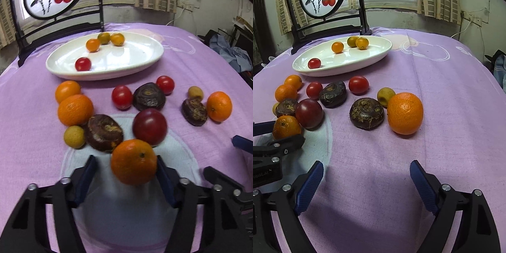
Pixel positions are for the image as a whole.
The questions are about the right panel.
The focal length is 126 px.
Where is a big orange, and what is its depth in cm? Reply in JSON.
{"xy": [404, 112], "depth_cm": 11.7}
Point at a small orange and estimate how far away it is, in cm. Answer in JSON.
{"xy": [286, 127], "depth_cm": 13.3}
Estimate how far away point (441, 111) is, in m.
0.154
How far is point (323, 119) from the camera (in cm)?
16.9
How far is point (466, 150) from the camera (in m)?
0.115
